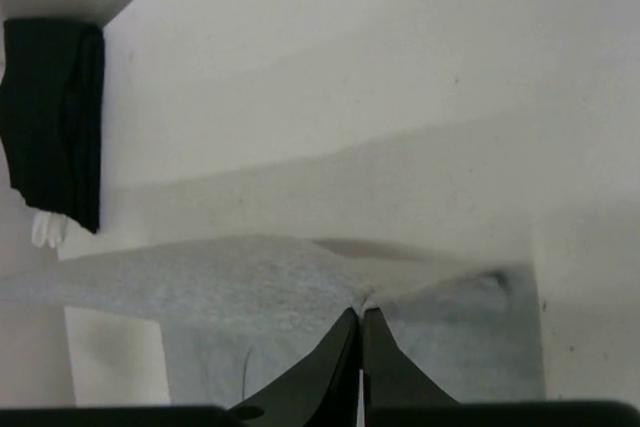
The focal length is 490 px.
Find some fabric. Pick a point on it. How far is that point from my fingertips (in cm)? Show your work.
Where the fingertips would meet: pixel (362, 317), depth ~ 14.9 cm
Fabric: pixel (53, 83), depth ~ 50.1 cm
Ahead = object depth - fingertip depth = 50.1 - 14.9 = 35.2 cm
Right of the fingertips ~ -33.1 cm
Down from the fingertips ~ -19.5 cm
Total distance = sqrt(ahead**2 + right**2 + down**2) = sqrt(35.2**2 + (-33.1)**2 + (-19.5)**2) = 52.1 cm
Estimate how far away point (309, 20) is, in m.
0.294
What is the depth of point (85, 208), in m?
0.540
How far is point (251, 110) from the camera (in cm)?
34.2
